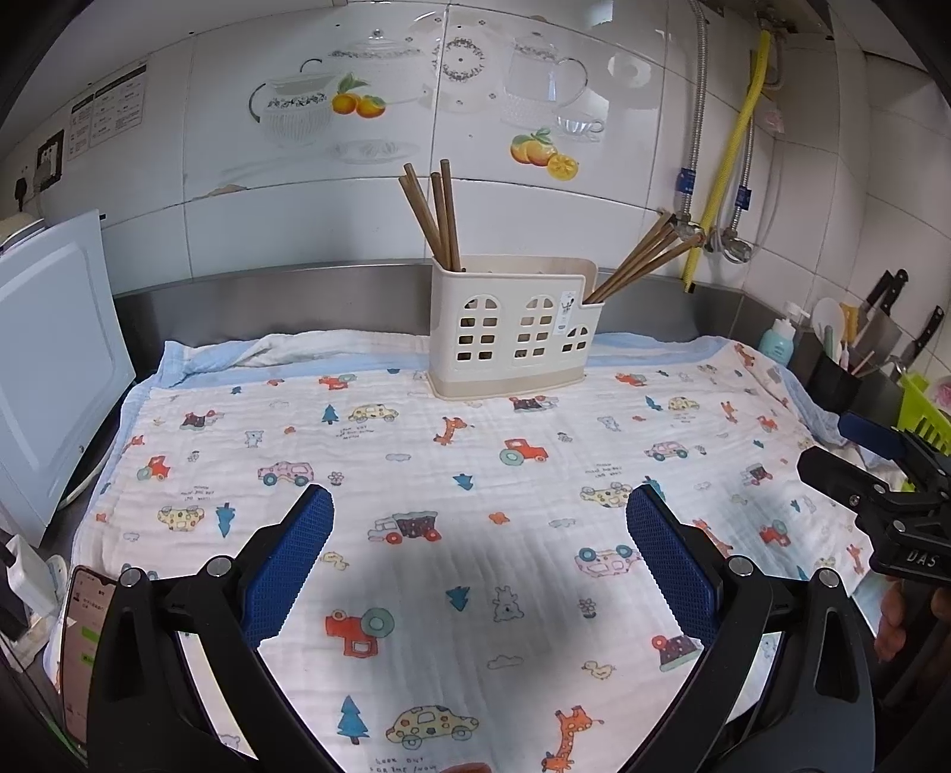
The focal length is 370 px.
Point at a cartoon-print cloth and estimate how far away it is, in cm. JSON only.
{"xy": [480, 610], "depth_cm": 20.7}
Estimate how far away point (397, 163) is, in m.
0.38
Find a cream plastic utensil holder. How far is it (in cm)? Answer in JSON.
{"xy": [510, 320], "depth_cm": 35.9}
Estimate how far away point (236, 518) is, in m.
0.23
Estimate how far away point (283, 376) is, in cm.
39.6
